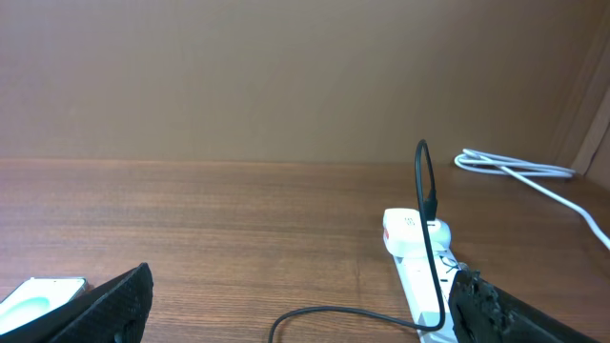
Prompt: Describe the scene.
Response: A brown wooden surface stretches back to a plain tan panel. A white device with a dark cord plugged into its top lies on the right, with a pale cable coiled behind it. Dark gripper fingers show at the lower edges, and part of a white object with a pale green area is at the lower left.

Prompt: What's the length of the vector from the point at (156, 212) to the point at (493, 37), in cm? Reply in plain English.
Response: Close to 63.6 cm.

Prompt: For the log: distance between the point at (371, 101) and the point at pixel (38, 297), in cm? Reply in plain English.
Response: Somewhere around 55.4 cm.

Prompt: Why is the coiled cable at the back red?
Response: The coiled cable at the back isn't red; it's a pale white.

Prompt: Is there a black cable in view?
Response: Yes, there is one.

